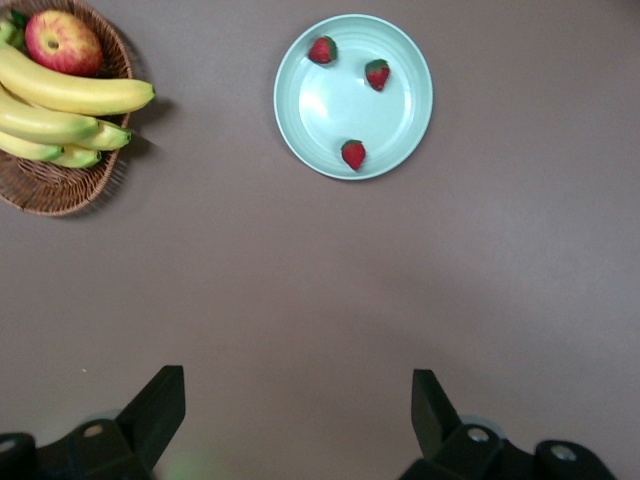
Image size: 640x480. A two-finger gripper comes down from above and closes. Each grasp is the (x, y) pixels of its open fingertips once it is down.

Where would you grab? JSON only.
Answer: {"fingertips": [[357, 67], [394, 85]]}

